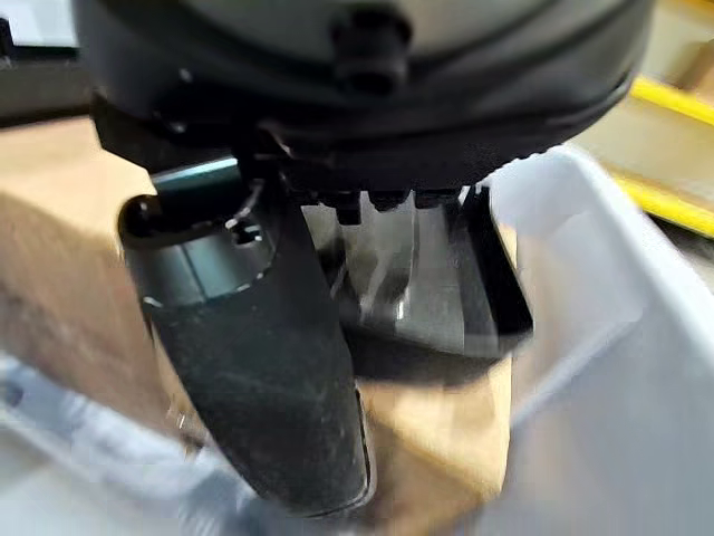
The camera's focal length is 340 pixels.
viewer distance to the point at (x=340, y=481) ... 0.09 m.
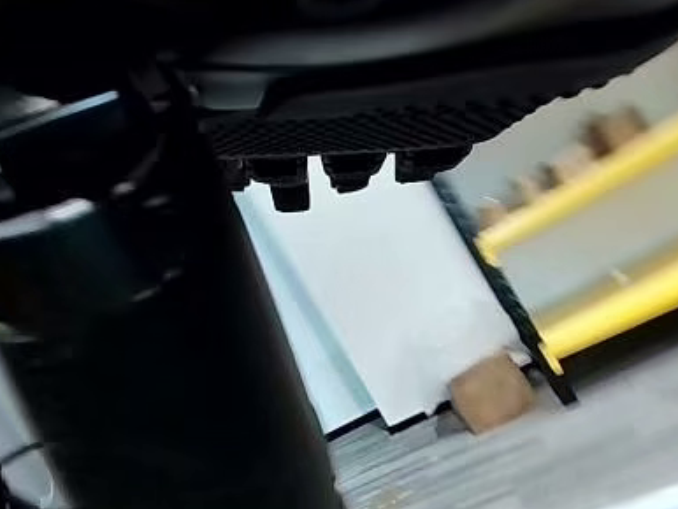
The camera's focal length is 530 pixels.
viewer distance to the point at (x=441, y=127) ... 0.07 m.
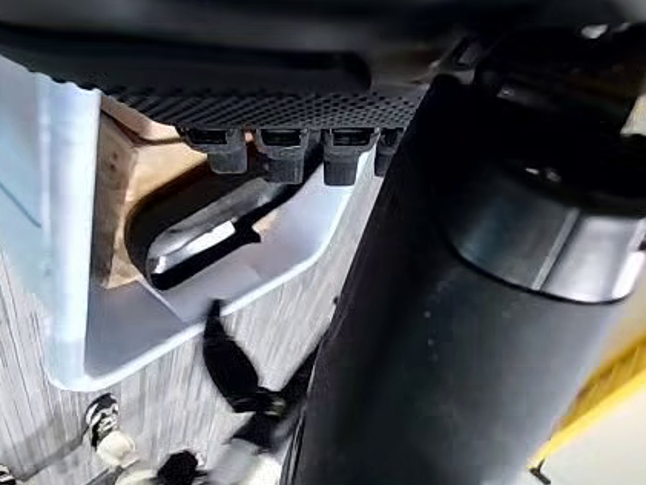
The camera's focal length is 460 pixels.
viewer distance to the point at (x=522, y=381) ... 0.06 m.
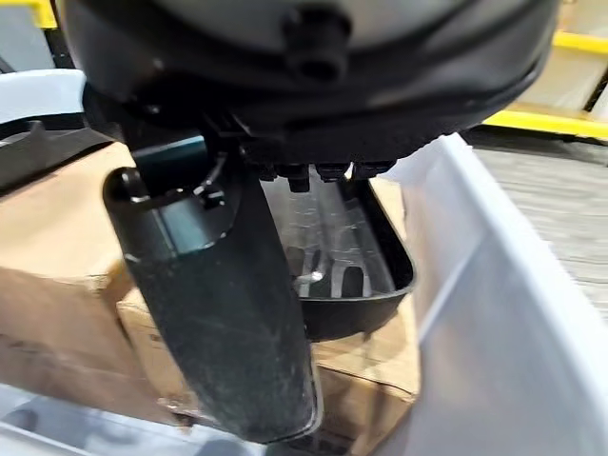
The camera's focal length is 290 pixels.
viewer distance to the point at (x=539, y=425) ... 0.09 m.
